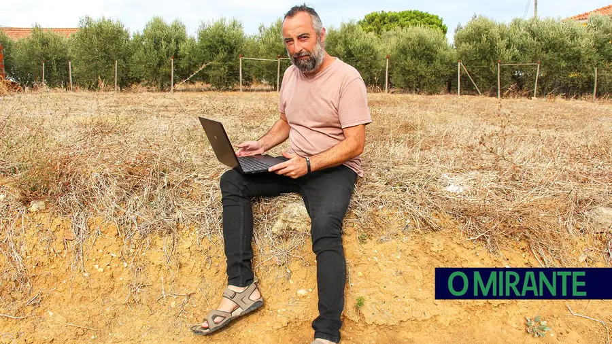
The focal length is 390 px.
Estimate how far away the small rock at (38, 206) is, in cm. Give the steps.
Edge pixels: (28, 206), (45, 205)
Physical size ≈ 12.1 cm
Size in the image = √((45 - 28)² + (206 - 205)²) = 17 px
Distance = focal length × physical size / size in the image = 390 × 12.1 / 17 = 277.6 cm
